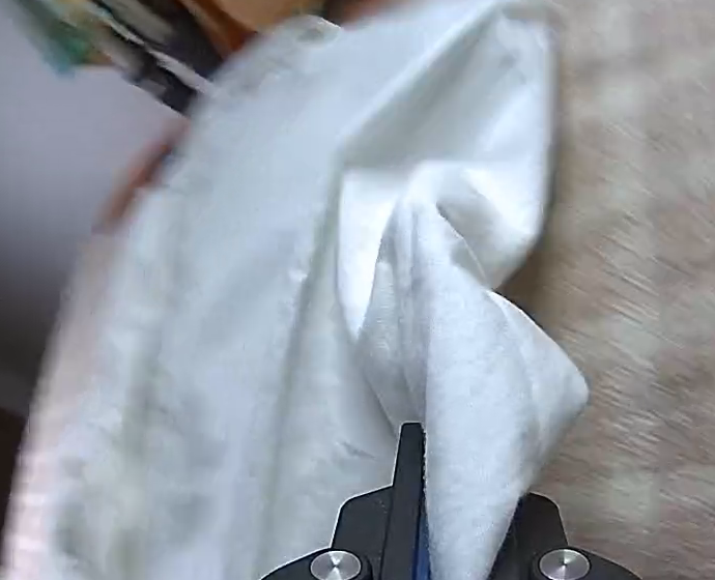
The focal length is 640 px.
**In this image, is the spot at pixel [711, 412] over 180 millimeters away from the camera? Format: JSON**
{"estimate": false}

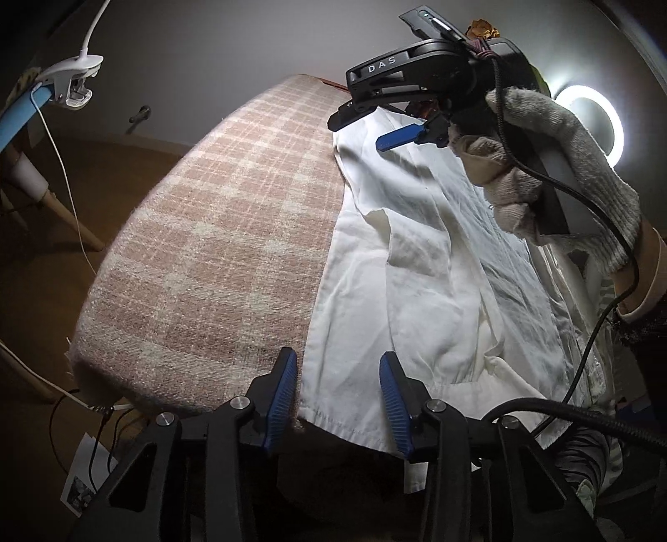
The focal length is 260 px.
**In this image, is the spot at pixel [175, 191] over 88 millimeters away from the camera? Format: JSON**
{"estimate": true}

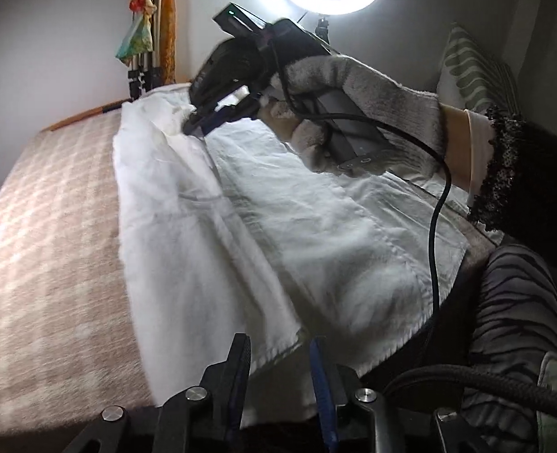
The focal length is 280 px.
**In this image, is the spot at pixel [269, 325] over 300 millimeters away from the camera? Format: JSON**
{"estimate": false}

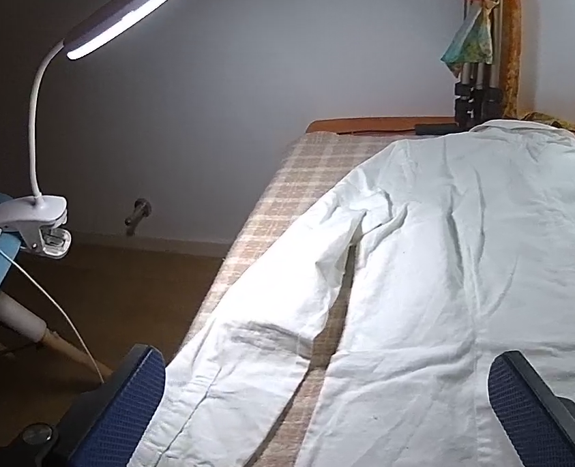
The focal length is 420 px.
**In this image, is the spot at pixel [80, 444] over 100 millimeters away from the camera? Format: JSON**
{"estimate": false}

